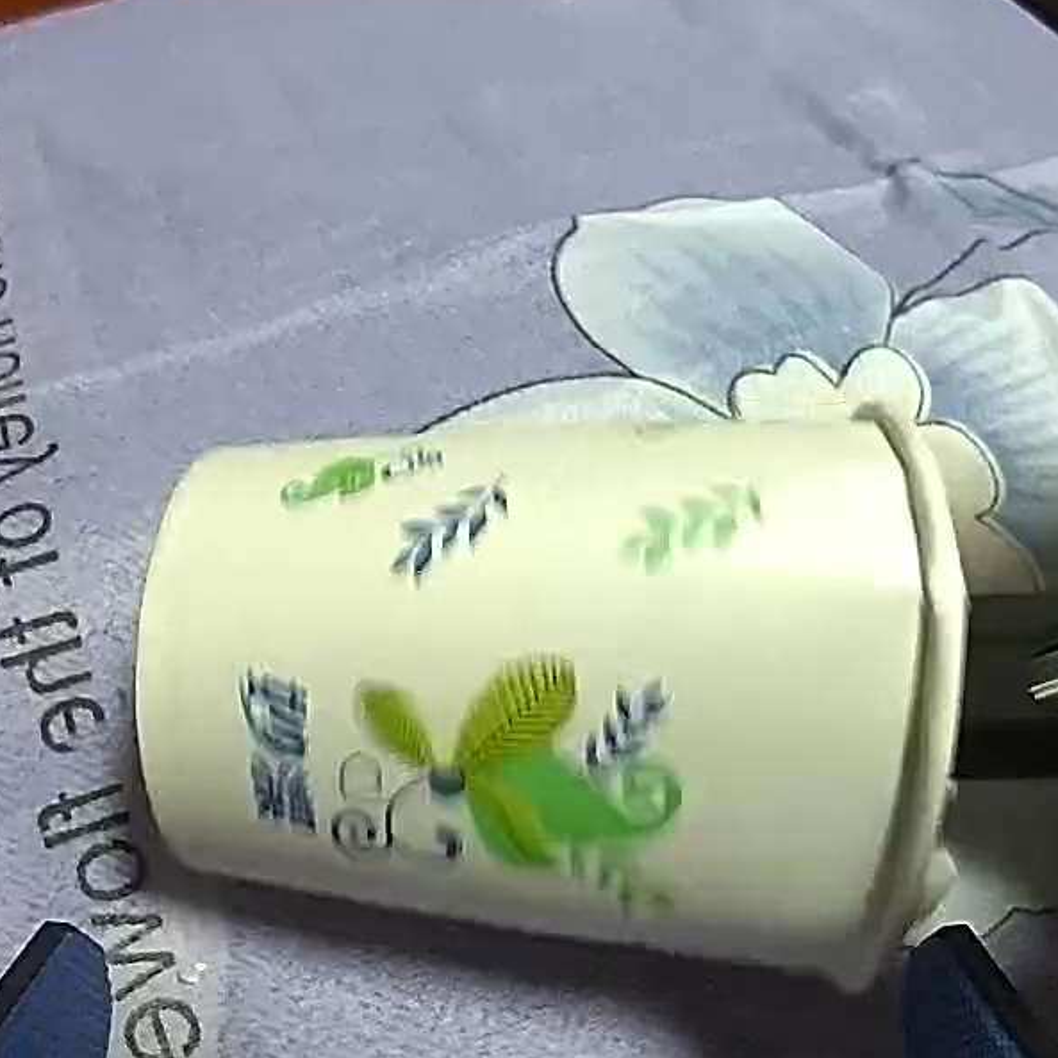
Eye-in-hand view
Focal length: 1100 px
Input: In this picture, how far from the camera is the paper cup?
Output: 4.0in
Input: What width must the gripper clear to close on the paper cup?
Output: 2.1in
